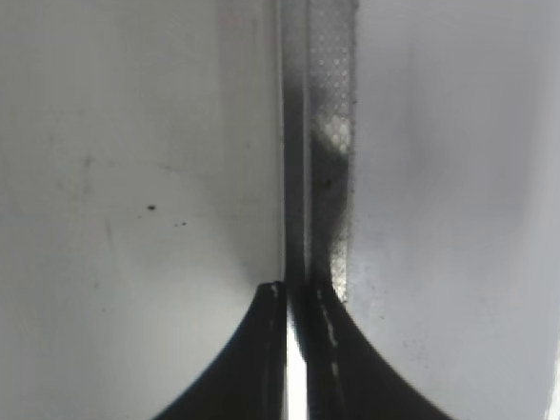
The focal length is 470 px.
the spot at pixel (396, 229) to the spot at pixel (105, 417) straight line (centimetres) ... 10
the spot at pixel (349, 183) to the spot at pixel (224, 261) straight line (centimetres) ... 4
the spot at pixel (279, 15) to the spot at pixel (89, 294) straight line (centimetres) ... 8
